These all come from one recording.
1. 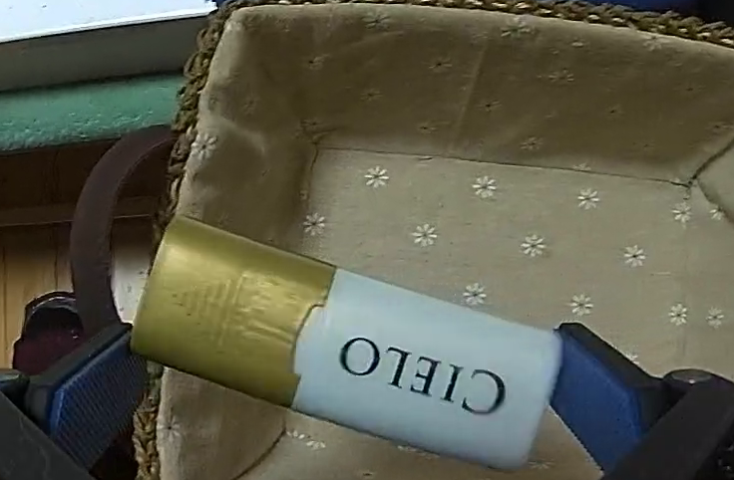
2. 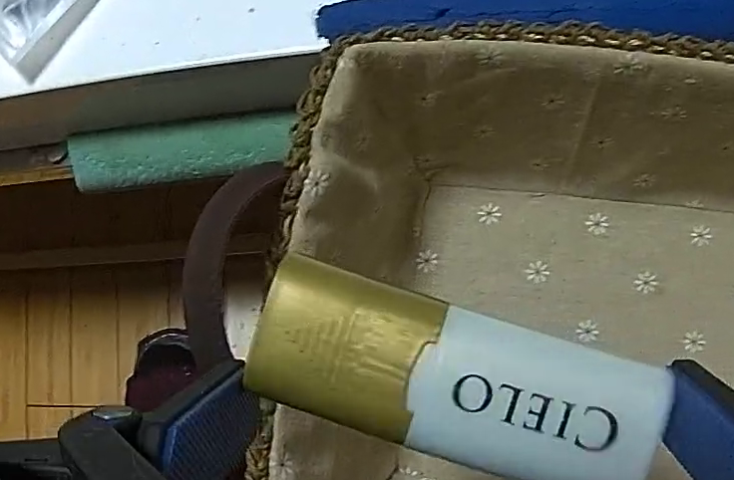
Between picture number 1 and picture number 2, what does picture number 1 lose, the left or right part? Left
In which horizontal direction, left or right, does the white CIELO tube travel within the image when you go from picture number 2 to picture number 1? Left
